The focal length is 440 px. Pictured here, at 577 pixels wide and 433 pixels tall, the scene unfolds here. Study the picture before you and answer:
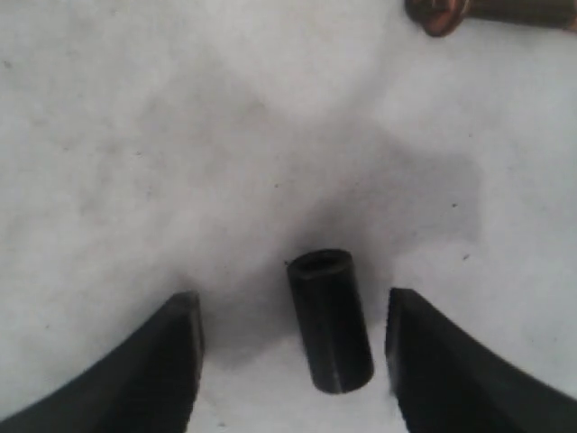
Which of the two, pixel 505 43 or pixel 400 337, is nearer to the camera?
pixel 400 337

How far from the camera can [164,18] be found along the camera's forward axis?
10.9cm

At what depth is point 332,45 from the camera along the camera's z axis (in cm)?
11.9

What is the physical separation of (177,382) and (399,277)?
77 millimetres

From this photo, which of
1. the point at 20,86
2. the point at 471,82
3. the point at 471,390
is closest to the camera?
the point at 471,390

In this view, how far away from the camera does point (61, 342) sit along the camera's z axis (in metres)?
0.12

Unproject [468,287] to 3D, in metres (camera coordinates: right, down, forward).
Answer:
(0.056, 0.028, 0.140)

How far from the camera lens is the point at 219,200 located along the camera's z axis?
0.12 m

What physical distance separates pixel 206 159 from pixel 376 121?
0.159 feet

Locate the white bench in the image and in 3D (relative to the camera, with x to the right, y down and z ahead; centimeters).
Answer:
(136, 135), at (-3.8, -1.6, 11.3)

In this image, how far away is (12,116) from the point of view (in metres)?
0.11

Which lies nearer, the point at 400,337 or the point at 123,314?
the point at 400,337

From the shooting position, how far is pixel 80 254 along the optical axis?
0.376 feet

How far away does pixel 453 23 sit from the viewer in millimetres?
117

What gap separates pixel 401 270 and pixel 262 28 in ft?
0.26

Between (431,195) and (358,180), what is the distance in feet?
0.08

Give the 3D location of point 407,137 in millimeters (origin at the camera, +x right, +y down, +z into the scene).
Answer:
(34, -17, 128)

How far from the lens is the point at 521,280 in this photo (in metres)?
0.14
